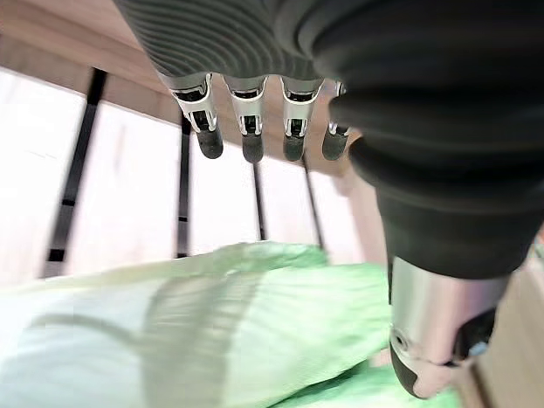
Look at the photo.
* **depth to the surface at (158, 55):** 8.6 cm
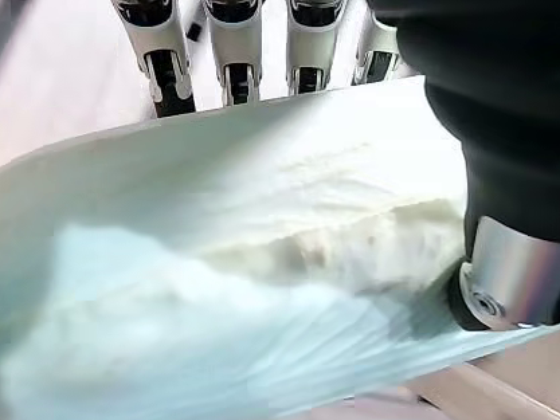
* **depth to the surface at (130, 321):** 8.1 cm
